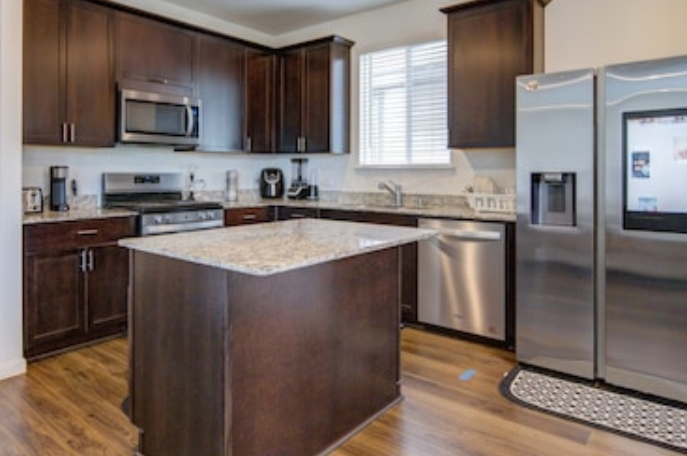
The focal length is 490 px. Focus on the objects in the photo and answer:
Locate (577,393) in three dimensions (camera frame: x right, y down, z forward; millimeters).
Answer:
(1255, 890, 3128)

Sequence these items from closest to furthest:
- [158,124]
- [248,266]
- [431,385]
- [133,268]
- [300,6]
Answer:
[248,266]
[133,268]
[431,385]
[158,124]
[300,6]

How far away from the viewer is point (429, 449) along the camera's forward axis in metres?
2.42

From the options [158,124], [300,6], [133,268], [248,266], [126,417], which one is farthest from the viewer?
[300,6]

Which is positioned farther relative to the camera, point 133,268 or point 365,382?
point 365,382

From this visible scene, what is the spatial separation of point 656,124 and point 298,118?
2.97 metres

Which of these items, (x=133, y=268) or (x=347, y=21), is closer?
(x=133, y=268)

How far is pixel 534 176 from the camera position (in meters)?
3.31

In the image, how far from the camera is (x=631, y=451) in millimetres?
2547

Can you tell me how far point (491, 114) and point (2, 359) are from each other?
12.1 ft

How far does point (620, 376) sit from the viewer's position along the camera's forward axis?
3.18 metres

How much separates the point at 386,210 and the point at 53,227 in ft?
8.13

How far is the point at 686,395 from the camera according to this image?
302cm

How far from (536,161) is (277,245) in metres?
2.00

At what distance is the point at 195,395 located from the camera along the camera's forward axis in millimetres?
1878

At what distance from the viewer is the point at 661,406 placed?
303cm

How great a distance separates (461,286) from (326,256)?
219 cm

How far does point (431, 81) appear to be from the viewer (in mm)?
4459

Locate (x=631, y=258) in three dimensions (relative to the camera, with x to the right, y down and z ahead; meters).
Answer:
(1.55, 0.14, 3.07)

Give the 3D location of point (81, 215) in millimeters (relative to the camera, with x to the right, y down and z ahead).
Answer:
(-1790, -78, 3129)

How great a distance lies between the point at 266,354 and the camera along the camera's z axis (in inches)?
76.3

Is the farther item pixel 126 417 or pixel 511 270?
pixel 511 270

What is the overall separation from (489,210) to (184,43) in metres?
2.90
